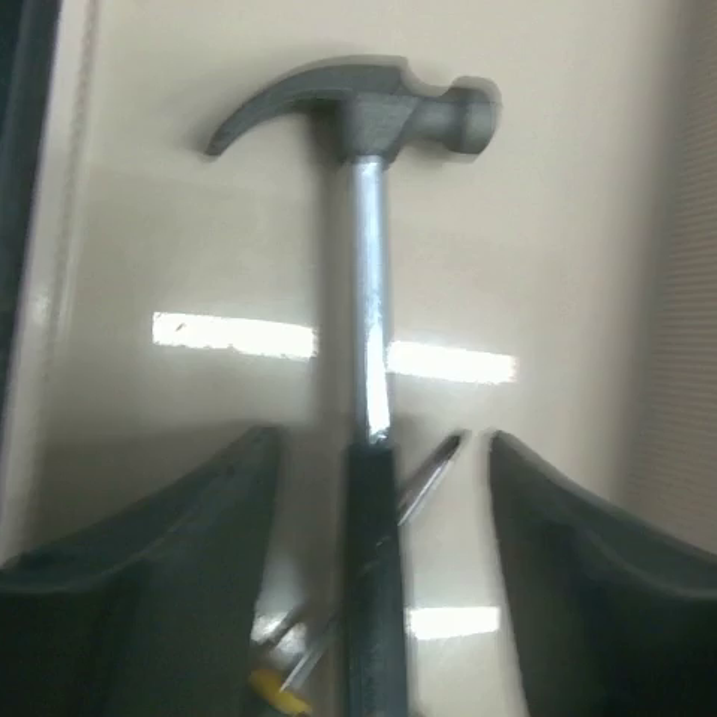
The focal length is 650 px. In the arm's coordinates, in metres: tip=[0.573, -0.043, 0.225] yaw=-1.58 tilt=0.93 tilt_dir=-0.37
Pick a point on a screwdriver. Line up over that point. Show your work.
Screwdriver: at (266, 690)
Spot straight below the gripper: (378, 441)
Offset right in the picture ≈ -0.025 m
Offset up in the picture ≈ -0.055 m
Picture right, in the arm's axes = (cos(yaw), sin(yaw)) = (cos(-1.58), sin(-1.58)) = (-0.009, -1.000)
Picture up, in the arm's axes = (-sin(yaw), cos(yaw)) = (1.000, -0.009)
Move = offset right · picture right + offset up · picture up = -0.025 · (-0.009, -1.000) + (-0.055) · (1.000, -0.009) = (-0.055, 0.025) m
Goal = tip + move = (0.573, -0.043) + (-0.055, 0.025) = (0.518, -0.018) m
Length of the move = √((-0.055)² + 0.025²) = 0.060 m
Lined up before the move (within 0.02 m)? 0.060 ≥ 0.02, so no
